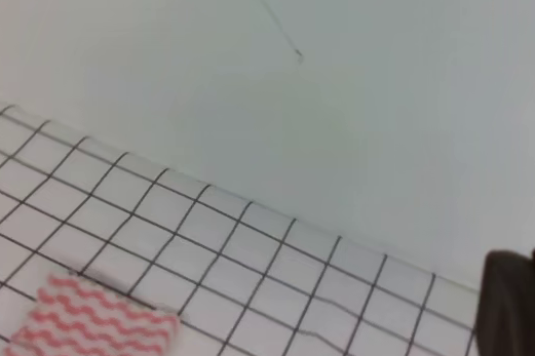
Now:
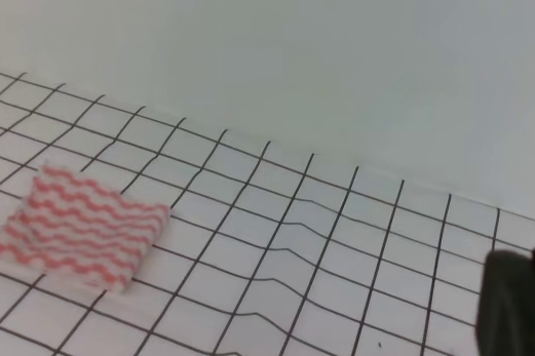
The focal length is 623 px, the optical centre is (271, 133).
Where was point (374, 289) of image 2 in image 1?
out of view
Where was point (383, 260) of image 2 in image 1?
out of view
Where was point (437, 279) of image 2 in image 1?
out of view
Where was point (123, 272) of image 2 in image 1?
out of view
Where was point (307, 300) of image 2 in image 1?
out of view
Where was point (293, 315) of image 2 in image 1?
out of view
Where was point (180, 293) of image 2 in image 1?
out of view
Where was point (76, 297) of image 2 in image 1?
out of view
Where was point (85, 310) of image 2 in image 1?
out of view
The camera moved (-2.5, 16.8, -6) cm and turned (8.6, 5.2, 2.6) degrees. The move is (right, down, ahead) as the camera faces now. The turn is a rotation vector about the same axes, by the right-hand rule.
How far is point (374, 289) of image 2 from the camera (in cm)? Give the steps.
Match in image 1: out of view, so can't triangulate
Depth by eye: about 49.5 cm
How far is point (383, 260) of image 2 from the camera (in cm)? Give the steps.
Match in image 1: out of view, so can't triangulate
Depth by eye: about 52.0 cm
